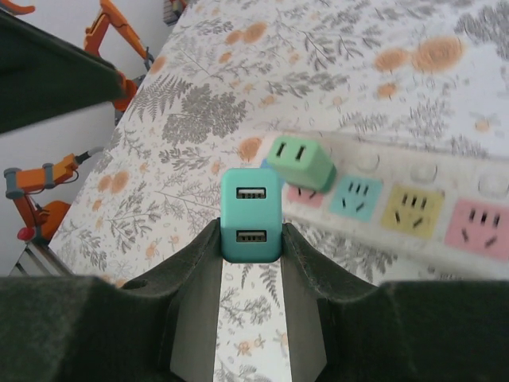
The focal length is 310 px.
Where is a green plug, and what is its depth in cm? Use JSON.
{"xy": [300, 161], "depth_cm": 23.0}
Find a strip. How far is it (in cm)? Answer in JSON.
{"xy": [413, 200], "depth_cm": 22.2}
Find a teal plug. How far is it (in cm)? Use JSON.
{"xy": [252, 213], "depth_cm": 13.0}
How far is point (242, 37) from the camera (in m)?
0.471
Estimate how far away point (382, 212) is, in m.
0.230
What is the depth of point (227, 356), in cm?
28.1
